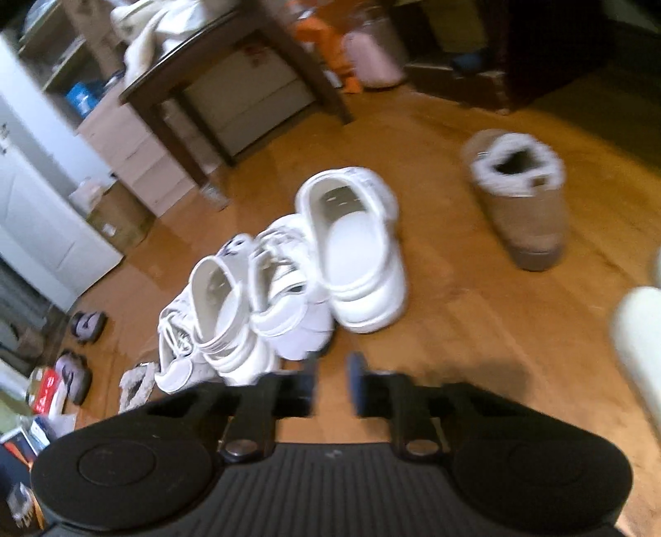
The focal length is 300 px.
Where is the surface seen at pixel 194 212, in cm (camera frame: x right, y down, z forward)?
(-44.2, -23.7, 94.0)

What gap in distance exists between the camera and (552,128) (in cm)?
37.2

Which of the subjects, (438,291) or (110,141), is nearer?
(438,291)

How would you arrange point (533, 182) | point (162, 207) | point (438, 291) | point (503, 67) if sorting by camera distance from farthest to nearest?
point (162, 207)
point (503, 67)
point (438, 291)
point (533, 182)

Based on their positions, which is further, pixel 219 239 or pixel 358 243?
pixel 219 239

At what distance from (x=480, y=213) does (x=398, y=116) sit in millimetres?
419

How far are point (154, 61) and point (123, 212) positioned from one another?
27.76 inches

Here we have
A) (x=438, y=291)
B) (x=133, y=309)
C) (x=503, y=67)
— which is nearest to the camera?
(x=438, y=291)

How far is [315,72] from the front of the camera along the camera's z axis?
64.5 cm

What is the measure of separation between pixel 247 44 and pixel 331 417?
1.099 metres

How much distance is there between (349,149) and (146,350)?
0.604 metres

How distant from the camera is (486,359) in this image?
0.245m

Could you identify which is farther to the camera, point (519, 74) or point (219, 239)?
point (219, 239)

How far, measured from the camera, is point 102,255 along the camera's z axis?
3.717 ft

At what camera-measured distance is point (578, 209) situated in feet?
0.901

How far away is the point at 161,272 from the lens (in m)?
0.768

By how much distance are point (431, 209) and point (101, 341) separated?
926mm

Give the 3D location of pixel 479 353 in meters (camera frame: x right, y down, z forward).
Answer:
(0.130, 0.060, 0.253)

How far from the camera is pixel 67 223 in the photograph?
1004mm

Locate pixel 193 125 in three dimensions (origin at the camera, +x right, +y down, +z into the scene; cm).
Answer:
(-48.1, -56.2, 93.4)

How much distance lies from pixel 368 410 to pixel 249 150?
1155 mm

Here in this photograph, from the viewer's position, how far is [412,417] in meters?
0.070

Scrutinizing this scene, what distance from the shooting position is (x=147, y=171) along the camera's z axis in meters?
1.082
